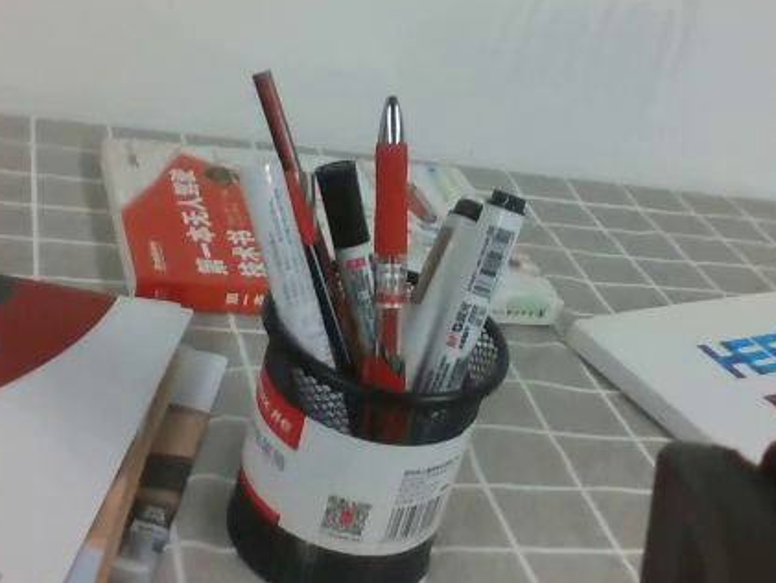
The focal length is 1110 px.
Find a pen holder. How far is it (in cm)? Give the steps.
Pixel: (334, 513)
Edge pixels: (248, 433), (457, 471)
Span in pixels = sqrt((457 - 248)^2 + (471 - 433)^2) = 212 px
Physical span: about 7.7 cm
Depth = focal length * physical span / span in pixels = 1110 * 7.7 / 212 = 40.3 cm
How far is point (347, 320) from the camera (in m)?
0.398
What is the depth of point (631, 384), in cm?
58.7
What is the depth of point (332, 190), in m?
0.407
